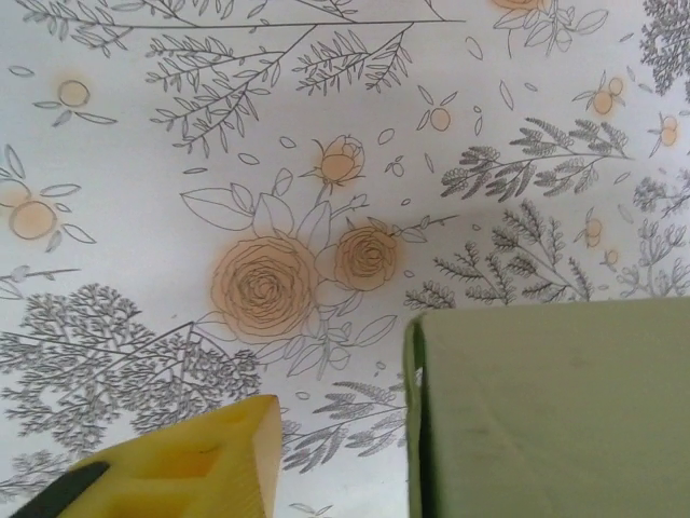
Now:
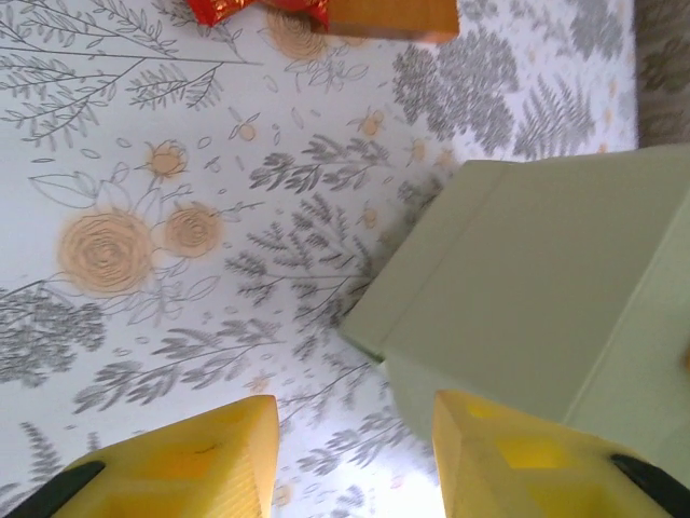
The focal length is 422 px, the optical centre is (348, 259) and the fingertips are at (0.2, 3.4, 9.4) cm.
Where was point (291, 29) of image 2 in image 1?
out of view
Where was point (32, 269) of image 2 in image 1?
[183, 308]
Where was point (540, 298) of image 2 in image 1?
out of view
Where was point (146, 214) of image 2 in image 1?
[311, 235]
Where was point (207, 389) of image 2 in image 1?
[375, 456]
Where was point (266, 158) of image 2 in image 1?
[464, 154]
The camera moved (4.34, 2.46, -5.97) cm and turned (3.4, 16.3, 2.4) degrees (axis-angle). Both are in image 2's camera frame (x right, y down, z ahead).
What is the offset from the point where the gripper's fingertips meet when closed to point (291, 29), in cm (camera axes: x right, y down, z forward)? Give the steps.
Match in image 1: out of view, so can't triangulate
Depth ≈ 25.3 cm
Right of the camera = (x − centre x) × depth ÷ focal length = (291 − 348) × 25.3 ÷ 422 = -3.4 cm
Down from the camera = (y − centre y) × depth ÷ focal length = (29 − 259) × 25.3 ÷ 422 = -13.8 cm
Offset = (right, down, depth) − fingertips = (-3.4, -13.8, 25.3) − (0.2, 3.4, 9.4) = (-3.6, -17.2, 15.9) cm
Is that point where the fingertips would close? no
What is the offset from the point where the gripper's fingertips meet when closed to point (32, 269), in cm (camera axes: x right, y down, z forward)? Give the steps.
Match in image 1: (183, 308)
Lens distortion: small
Corrected for the turn = (183, 308) rotated by (-3.4, -16.3, -2.4) degrees = (23, 356)
Disparity in y = 356 − 269 = 87 px
Pixels from centre = 356 − 259 = 97 px
Depth = (focal length × move down − pixels from centre × move ahead) ÷ disparity = (422 × 2.46 − 97 × (-5.97)) ÷ 87 = (1038.12 − (-579.09)) ÷ 87 = 1617.21 ÷ 87 = 18.6 cm
Right of the camera ≈ -14.1 cm
Down from the camera ≈ 0.4 cm
Offset = (right, down, depth) − fingertips = (-14.1, 0.4, 18.6) − (0.2, 3.4, 9.4) = (-14.3, -3.0, 9.2) cm
Is that point where the fingertips would close? no
